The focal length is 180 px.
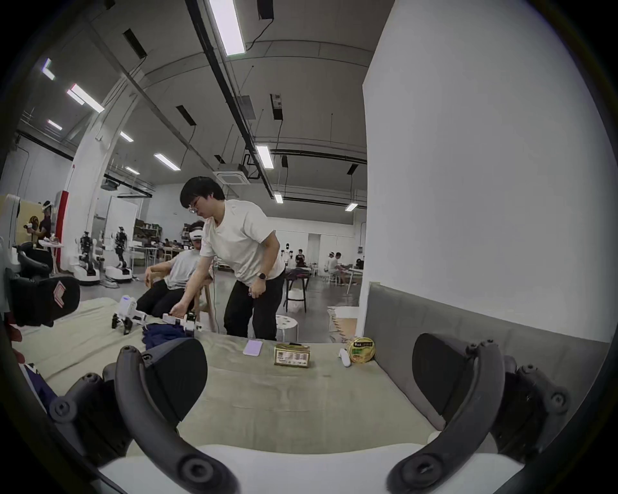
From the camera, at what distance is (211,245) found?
106.4cm

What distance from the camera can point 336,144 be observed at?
6119 millimetres

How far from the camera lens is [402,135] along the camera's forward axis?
882 mm

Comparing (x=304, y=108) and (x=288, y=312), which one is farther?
(x=304, y=108)

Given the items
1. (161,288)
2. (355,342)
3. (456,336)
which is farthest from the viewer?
(161,288)

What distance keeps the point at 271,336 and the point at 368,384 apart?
682 millimetres

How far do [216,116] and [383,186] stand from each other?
6318 mm

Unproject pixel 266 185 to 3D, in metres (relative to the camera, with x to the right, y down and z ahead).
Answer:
(-1.675, -2.469, 6.863)

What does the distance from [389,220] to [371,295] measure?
47.3 centimetres

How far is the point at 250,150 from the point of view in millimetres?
4278

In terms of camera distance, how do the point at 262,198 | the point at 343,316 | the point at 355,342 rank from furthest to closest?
the point at 262,198 > the point at 343,316 > the point at 355,342

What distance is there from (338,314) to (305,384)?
255.5cm

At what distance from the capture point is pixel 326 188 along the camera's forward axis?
32.649ft

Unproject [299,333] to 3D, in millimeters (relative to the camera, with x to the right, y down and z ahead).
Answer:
(-117, 1106, 2175)

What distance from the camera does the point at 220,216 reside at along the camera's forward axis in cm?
99.9

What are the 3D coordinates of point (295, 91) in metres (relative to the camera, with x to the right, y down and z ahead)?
(-0.365, -4.249, 3.811)

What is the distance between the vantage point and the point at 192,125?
188.16 inches

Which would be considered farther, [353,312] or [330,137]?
[330,137]

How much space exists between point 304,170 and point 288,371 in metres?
8.871

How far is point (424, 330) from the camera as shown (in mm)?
489

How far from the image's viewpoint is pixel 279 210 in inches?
348.46

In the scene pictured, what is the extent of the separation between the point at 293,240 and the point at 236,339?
7.954 meters

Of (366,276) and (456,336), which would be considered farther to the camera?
(366,276)
